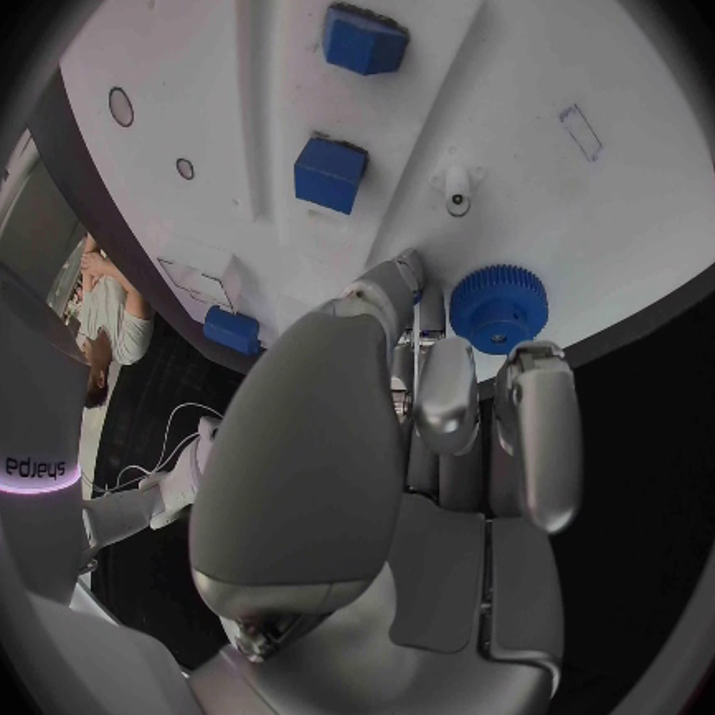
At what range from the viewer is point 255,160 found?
8.1cm

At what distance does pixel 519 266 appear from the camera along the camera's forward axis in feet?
0.312

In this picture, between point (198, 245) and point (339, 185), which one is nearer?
point (339, 185)

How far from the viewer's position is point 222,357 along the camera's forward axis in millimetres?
473

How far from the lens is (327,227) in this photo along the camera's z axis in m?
0.103

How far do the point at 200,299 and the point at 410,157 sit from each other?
0.216 metres

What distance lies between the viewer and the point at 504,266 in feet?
0.321

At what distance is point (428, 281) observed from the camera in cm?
12.5

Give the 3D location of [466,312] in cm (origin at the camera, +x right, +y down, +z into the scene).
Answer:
(6.4, -2.1, 12.1)

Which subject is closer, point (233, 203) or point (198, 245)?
point (233, 203)

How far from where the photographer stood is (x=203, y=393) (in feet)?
3.130

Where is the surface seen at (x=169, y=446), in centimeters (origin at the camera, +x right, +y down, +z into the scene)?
(-92.7, 34.5, 83.7)

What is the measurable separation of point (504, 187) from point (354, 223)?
6.8 cm

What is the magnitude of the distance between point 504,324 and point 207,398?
120.6cm

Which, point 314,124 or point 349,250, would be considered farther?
point 349,250

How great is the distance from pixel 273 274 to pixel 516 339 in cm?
16.9

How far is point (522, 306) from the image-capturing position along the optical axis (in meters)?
0.101

